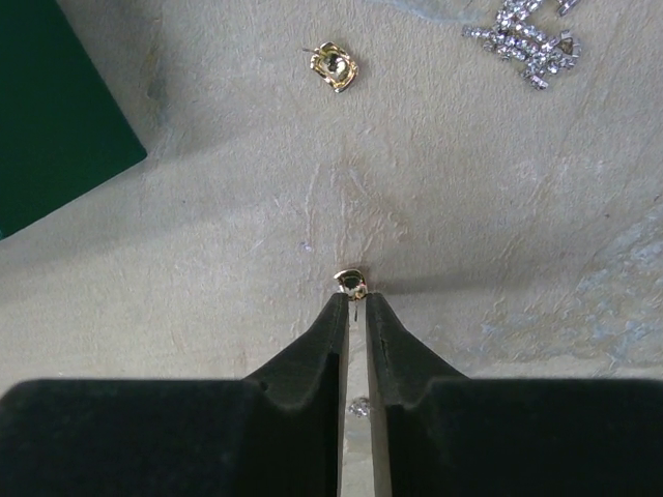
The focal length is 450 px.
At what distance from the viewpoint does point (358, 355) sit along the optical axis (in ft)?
0.561

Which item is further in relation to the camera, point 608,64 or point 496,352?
point 496,352

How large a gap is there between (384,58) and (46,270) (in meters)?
0.146

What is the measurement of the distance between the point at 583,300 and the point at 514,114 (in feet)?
0.225

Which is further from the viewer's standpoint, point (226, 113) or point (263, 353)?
point (263, 353)

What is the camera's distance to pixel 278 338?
173 mm

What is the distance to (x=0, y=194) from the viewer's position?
3.86 inches

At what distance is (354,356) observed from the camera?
0.172 meters

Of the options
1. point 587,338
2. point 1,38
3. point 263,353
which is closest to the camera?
point 1,38

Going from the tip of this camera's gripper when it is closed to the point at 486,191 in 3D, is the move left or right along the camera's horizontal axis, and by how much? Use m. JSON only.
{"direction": "right", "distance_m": 0.038}

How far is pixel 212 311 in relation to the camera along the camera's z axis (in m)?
0.172

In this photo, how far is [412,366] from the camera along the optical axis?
8.4 cm

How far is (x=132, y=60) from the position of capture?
0.436 feet

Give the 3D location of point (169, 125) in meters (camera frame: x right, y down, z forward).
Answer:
(-0.049, -0.037, 0.141)

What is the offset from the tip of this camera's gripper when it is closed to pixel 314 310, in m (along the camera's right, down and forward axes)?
(-0.015, 0.005, 0.016)

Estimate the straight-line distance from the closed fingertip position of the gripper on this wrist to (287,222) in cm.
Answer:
3.5

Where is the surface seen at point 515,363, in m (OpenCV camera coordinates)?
(0.069, 0.043, 0.162)

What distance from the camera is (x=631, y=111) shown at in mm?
117

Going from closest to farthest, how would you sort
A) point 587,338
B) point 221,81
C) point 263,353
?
point 221,81 → point 587,338 → point 263,353

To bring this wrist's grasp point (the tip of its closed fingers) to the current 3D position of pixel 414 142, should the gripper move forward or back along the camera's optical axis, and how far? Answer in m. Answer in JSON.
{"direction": "back", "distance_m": 0.019}

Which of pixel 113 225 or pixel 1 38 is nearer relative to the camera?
pixel 1 38

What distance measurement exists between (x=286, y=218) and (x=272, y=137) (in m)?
0.027

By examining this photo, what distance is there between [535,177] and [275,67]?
8.1cm

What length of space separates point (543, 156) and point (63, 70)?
0.134 m

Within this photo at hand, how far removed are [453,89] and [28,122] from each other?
0.106m

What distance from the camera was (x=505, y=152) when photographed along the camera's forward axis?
0.419 feet

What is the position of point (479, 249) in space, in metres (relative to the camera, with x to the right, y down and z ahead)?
(0.048, 0.000, 0.143)
